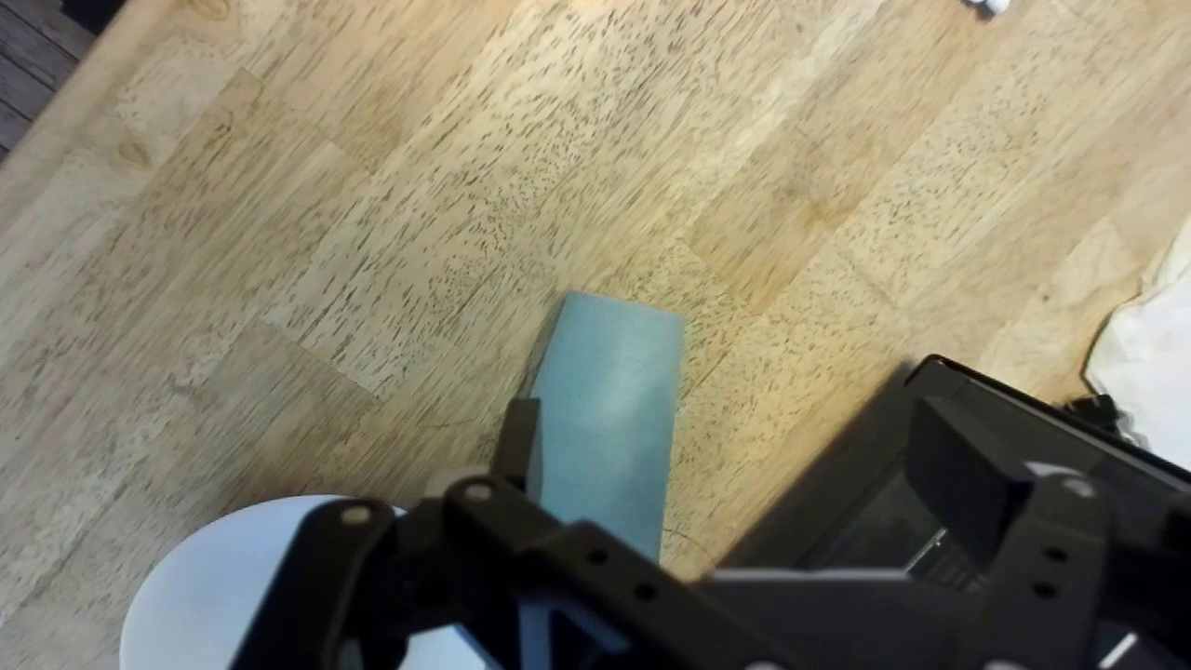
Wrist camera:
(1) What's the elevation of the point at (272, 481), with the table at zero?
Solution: Around 0.00 m
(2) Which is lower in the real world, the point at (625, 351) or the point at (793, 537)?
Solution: The point at (793, 537)
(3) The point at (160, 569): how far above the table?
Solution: Around 0.02 m
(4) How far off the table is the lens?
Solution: Around 0.32 m
